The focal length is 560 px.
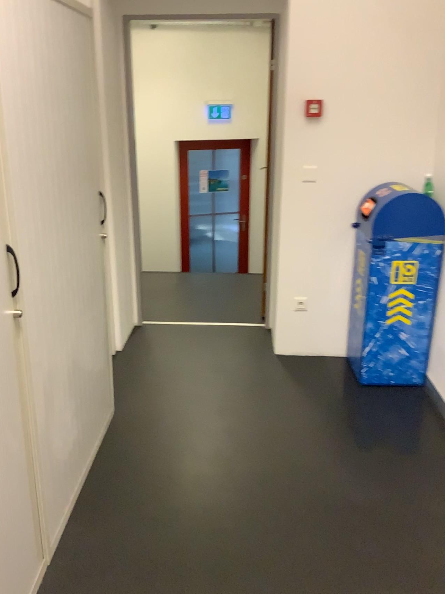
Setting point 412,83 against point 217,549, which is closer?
point 217,549

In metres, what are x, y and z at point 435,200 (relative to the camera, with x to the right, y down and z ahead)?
(1.16, -0.52, 3.04)

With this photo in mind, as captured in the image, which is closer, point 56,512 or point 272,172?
point 56,512

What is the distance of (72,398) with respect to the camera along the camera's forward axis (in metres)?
2.16

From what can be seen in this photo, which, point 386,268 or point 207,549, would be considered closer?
point 207,549

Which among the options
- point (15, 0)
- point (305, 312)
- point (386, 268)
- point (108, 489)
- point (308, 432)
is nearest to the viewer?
point (15, 0)

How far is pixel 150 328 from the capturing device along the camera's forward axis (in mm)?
3952

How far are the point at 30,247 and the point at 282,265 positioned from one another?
1.94 m

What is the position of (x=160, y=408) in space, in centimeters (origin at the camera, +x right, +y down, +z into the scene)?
(-33, 58, 292)

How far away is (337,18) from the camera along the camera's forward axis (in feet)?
9.53

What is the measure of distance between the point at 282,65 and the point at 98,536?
2.63m

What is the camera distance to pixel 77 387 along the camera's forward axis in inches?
87.8

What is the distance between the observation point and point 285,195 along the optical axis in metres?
3.24

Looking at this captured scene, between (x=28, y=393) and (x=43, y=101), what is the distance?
0.91m

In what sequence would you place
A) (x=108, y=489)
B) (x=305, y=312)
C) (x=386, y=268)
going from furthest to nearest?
(x=305, y=312), (x=386, y=268), (x=108, y=489)

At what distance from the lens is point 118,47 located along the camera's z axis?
3207mm

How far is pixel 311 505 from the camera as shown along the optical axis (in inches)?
88.4

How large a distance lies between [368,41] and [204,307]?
2176 millimetres

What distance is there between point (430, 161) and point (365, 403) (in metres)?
1.38

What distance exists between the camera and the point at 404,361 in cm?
313

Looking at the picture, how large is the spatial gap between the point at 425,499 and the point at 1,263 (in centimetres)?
187

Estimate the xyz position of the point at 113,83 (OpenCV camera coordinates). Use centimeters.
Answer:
(-62, -121, 312)

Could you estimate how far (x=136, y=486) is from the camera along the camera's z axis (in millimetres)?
2324
